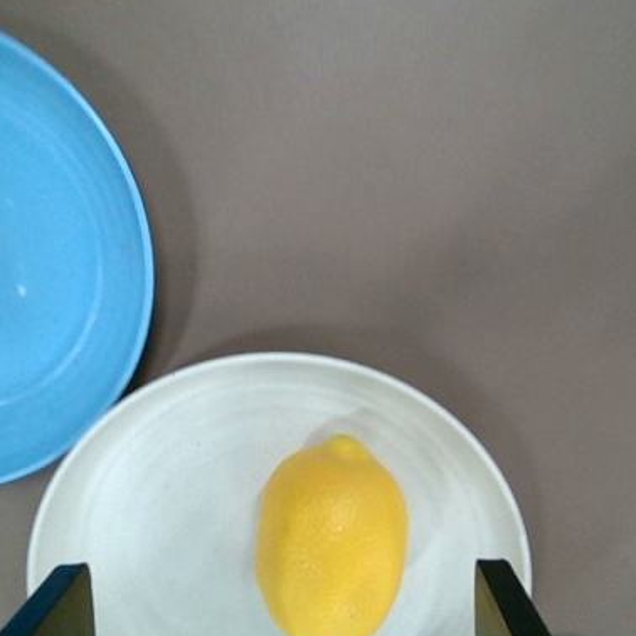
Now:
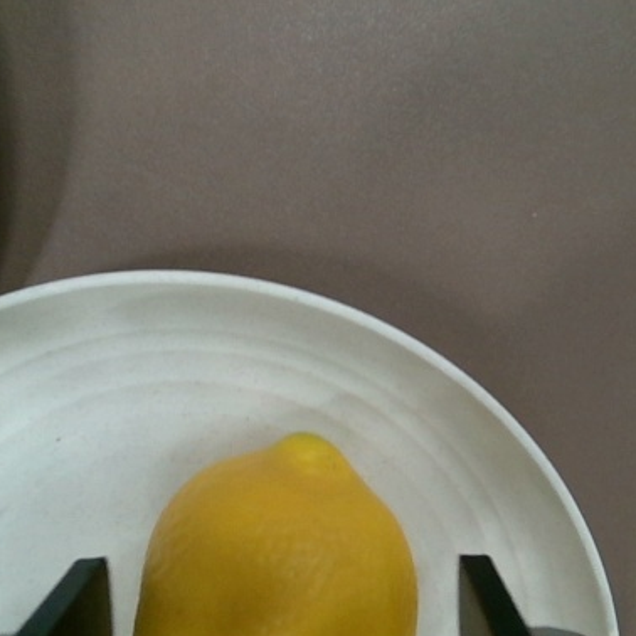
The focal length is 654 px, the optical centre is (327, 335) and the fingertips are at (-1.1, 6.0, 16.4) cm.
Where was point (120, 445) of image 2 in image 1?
[234, 444]
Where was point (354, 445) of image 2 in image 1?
[371, 437]
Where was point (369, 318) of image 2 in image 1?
[375, 371]
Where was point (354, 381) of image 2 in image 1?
[369, 401]
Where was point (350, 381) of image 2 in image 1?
[367, 401]
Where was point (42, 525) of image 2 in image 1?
[192, 493]
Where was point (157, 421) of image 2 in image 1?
[255, 430]
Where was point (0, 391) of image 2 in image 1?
[167, 419]
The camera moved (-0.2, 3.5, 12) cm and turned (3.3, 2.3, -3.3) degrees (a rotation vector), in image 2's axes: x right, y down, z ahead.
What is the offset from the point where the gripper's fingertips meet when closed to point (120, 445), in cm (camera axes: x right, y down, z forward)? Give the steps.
Same point in image 1: (234, 444)
Lens distortion: small
With the camera's turn undone = (234, 444) rotated by (-3.3, -2.3, 3.3) degrees = (199, 478)
Parallax in x = 199 - 120 = 79 px
Pixels from centre = 199 - 327 = -128 px
Depth = (focal length * move right - pixels from centre * move ahead) / parallax = (654 * (-0.2) - (-128) * 12) / 79 = (-130.8 - (-1536)) / 79 = 1405.2 / 79 = 17.8 cm
Right of the camera = (x - centre x) * depth / focal length = (120 - 327) * 17.8 / 654 = -5.6 cm
Down from the camera = (y - centre y) * depth / focal length = (445 - 335) * 17.8 / 654 = 3.0 cm
Offset = (right, down, depth) - fingertips = (-5.6, 3.0, 17.8) - (-1.1, 6.0, 16.4) = (-4.5, -3.0, 1.4) cm
Would the fingertips close on that exact spot? no
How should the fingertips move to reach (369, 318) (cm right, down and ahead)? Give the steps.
Same point in image 1: (375, 371)
Lens distortion: small
With the camera's turn undone = (375, 371) rotated by (-3.3, -2.3, 3.3) degrees = (346, 411)
Parallax in y = 411 - 318 = 93 px
Pixels from centre = 411 - 335 = 76 px
Depth = (focal length * move down - pixels from centre * move ahead) / parallax = (654 * 3.5 - 76 * 12) / 93 = (2289 - 912) / 93 = 1377 / 93 = 14.8 cm
Right of the camera = (x - centre x) * depth / focal length = (369 - 327) * 14.8 / 654 = 1.0 cm
Down from the camera = (y - centre y) * depth / focal length = (318 - 335) * 14.8 / 654 = -0.4 cm
Offset = (right, down, depth) - fingertips = (1.0, -0.4, 14.8) - (-1.1, 6.0, 16.4) = (2.1, -6.4, -1.6) cm
Would the fingertips close on that exact spot? no
